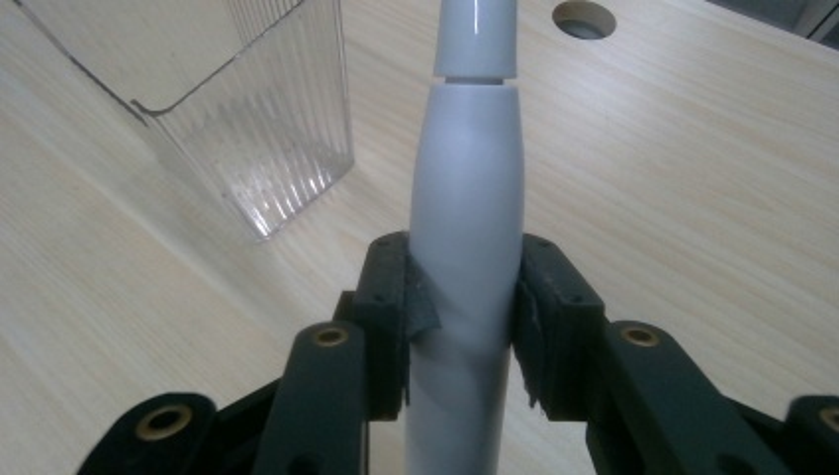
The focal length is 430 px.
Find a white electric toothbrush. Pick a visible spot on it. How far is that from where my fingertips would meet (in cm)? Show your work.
Where the fingertips would meet: at (452, 262), depth ≈ 11.2 cm
White electric toothbrush: at (467, 204), depth ≈ 8.2 cm
Ahead = object depth − fingertip depth = 8.2 − 11.2 = -3.0 cm
Right of the fingertips ≈ 0.0 cm
Down from the fingertips ≈ -1.3 cm
Distance = √(ahead² + right² + down²) = √((-3.0)² + 0.0² + (-1.3)²) = 3.3 cm
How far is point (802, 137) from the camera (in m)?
0.273
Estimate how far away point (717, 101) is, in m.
0.287
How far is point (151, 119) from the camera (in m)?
0.141
